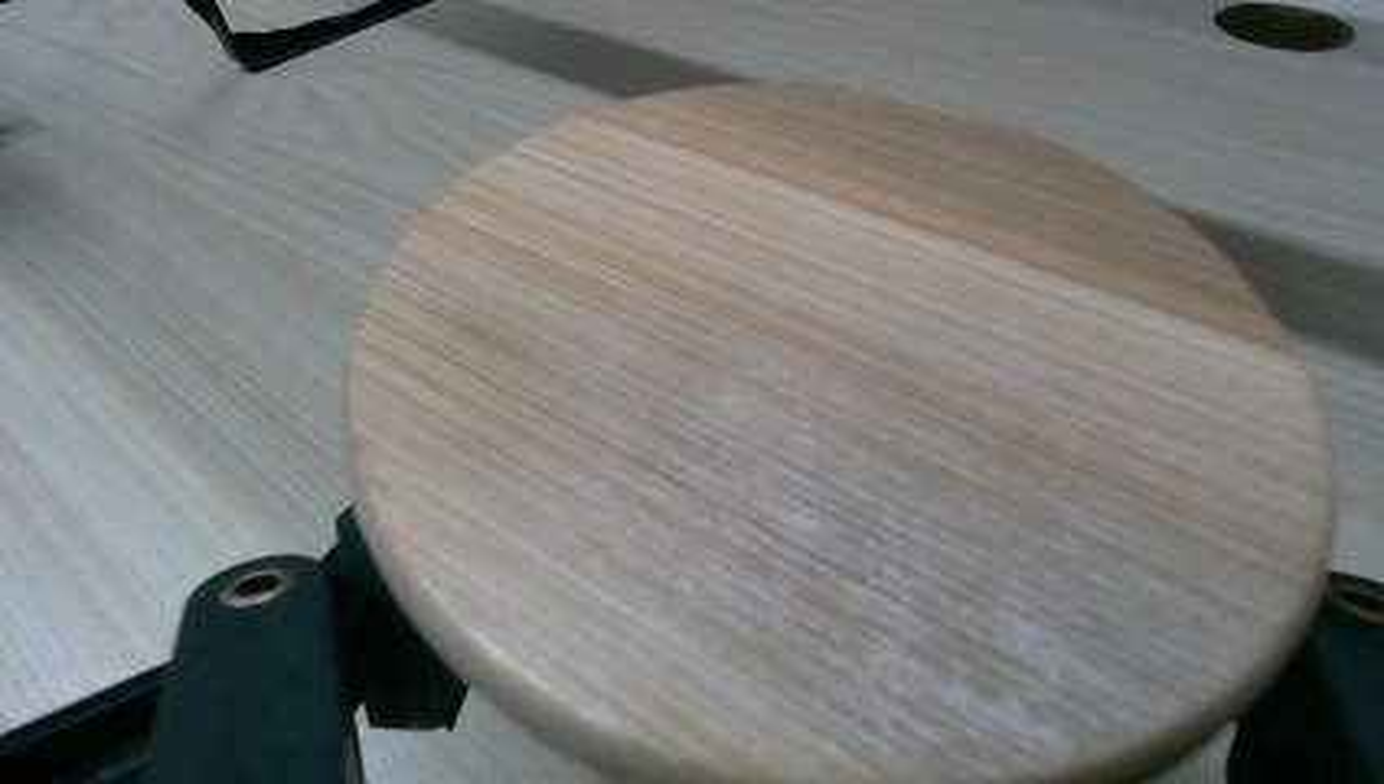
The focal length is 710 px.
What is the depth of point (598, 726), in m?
0.05
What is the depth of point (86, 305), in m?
0.21
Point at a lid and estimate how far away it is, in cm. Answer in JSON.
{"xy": [833, 442], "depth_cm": 6.7}
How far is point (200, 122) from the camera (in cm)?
27.9
